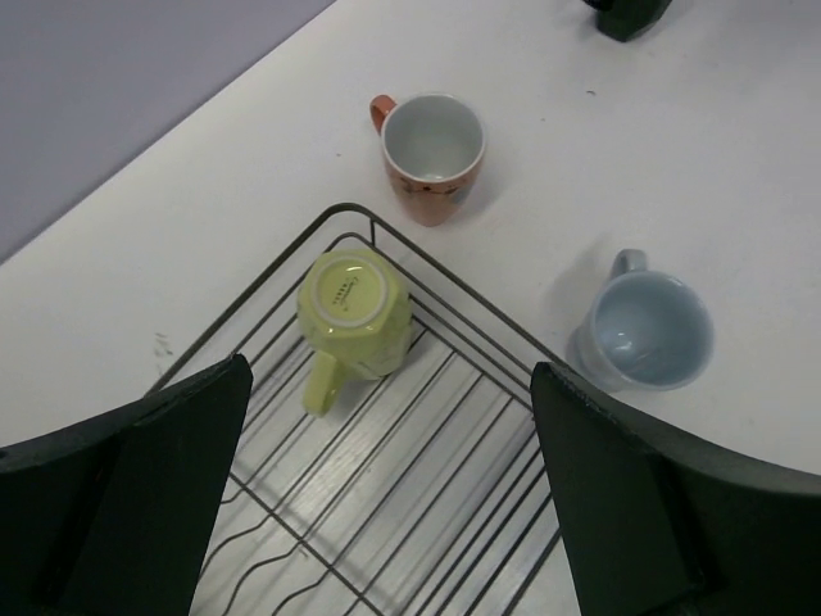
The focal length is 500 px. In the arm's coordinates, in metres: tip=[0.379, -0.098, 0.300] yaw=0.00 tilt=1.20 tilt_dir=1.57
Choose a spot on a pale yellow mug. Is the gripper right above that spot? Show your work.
Pale yellow mug: at (352, 298)
Where the gripper would land: (405, 440)
Error right in the image ≈ -0.032 m
Error up in the image ≈ 0.076 m
Image right, in the arm's axes = (cos(yaw), sin(yaw)) = (cos(0.00), sin(0.00)) = (1.000, 0.000)
Image up, in the arm's axes = (-sin(yaw), cos(yaw)) = (0.000, 1.000)
Move = error right · image right + error up · image up = -0.032 · (1.000, 0.000) + 0.076 · (0.000, 1.000) = (-0.032, 0.076) m
Goal = tip + move = (0.379, -0.098) + (-0.032, 0.076) = (0.347, -0.022) m
Length of the move = √((-0.032)² + 0.076²) = 0.082 m
Lined up (within 0.02 m)? 0.082 ≥ 0.02, so no
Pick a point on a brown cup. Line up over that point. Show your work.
Brown cup: at (431, 134)
Where the gripper would land: (405, 440)
Error right in the image ≈ 0.020 m
Error up in the image ≈ 0.246 m
Image right, in the arm's axes = (cos(yaw), sin(yaw)) = (cos(0.00), sin(0.00)) = (1.000, 0.000)
Image up, in the arm's axes = (-sin(yaw), cos(yaw)) = (0.000, 1.000)
Move = error right · image right + error up · image up = 0.020 · (1.000, 0.000) + 0.246 · (0.000, 1.000) = (0.020, 0.246) m
Goal = tip + move = (0.379, -0.098) + (0.020, 0.246) = (0.399, 0.148) m
Length of the move = √(0.020² + 0.246²) = 0.247 m
Already lined up (within 0.02 m)? 0.247 ≥ 0.02, so no
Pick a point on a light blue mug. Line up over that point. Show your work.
Light blue mug: at (643, 336)
Where the gripper would land: (405, 440)
Error right in the image ≈ 0.197 m
Error up in the image ≈ 0.083 m
Image right, in the arm's axes = (cos(yaw), sin(yaw)) = (cos(0.00), sin(0.00)) = (1.000, 0.000)
Image up, in the arm's axes = (-sin(yaw), cos(yaw)) = (0.000, 1.000)
Move = error right · image right + error up · image up = 0.197 · (1.000, 0.000) + 0.083 · (0.000, 1.000) = (0.197, 0.083) m
Goal = tip + move = (0.379, -0.098) + (0.197, 0.083) = (0.576, -0.015) m
Length of the move = √(0.197² + 0.083²) = 0.214 m
Already lined up (within 0.02 m)? 0.214 ≥ 0.02, so no
